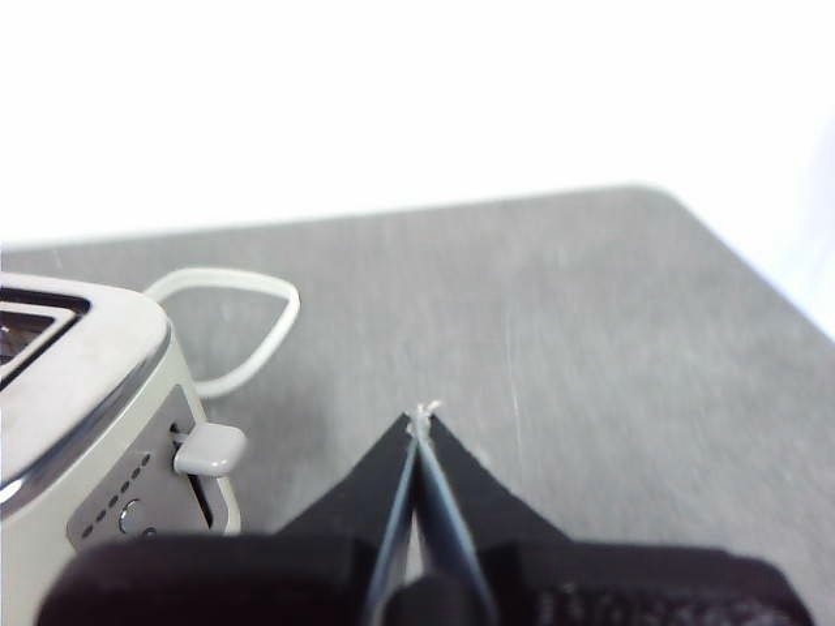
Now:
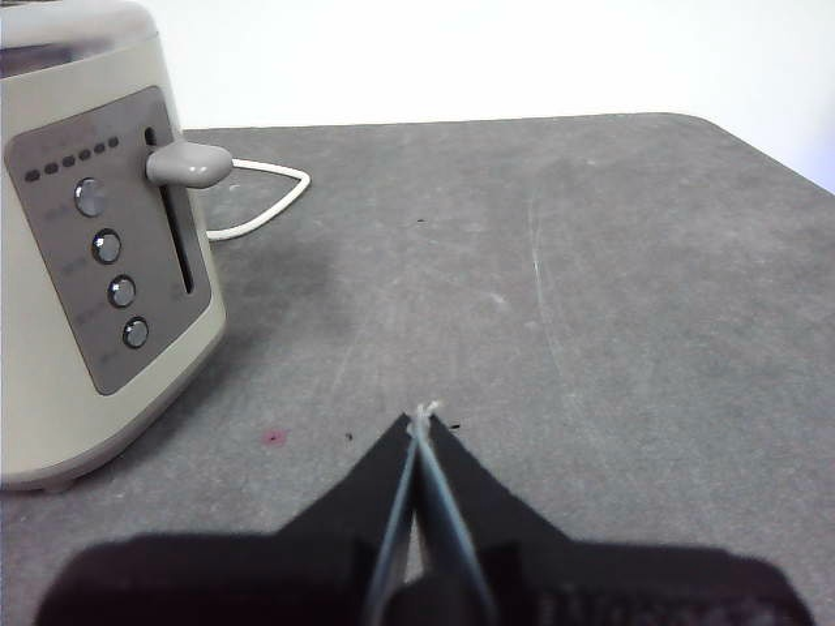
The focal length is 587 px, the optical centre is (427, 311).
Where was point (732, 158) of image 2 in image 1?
[693, 247]
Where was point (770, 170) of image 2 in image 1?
[728, 262]
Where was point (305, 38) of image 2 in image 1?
[283, 141]
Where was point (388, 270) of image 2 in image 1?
[381, 421]
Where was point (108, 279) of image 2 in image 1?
hidden
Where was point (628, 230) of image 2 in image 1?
[597, 353]
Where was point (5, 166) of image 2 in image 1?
[67, 537]
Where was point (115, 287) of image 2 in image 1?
hidden
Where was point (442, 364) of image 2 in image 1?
hidden
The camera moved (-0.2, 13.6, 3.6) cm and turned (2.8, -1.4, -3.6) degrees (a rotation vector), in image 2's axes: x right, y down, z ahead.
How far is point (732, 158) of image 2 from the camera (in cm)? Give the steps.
In image 1: (693, 247)
Lens distortion: small
Without the rotation = (693, 247) rotated by (-2.8, 1.4, 3.6) degrees = (712, 293)
Shift in y = 293 - 158 = 135 px
Pixels from centre = 293 - 311 = -18 px
Depth = (focal length × move down - pixels from centre × move ahead) / shift = (587 × 13.6 - (-18) × 3.6) / 135 = (7983.2 - (-64.8)) / 135 = 8048 / 135 = 59.6 cm
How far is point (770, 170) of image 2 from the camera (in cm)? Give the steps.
In image 1: (728, 262)
Lens distortion: small
Without the rotation = (728, 262) rotated by (-2.8, 1.4, 3.6) degrees = (747, 310)
Shift in y = 310 - 170 = 140 px
Pixels from centre = 310 - 311 = -1 px
Depth = (focal length × move down - pixels from centre × move ahead) / shift = (587 × 13.6 - (-1) × 3.6) / 140 = (7983.2 - (-3.6)) / 140 = 7986.8 / 140 = 57.0 cm
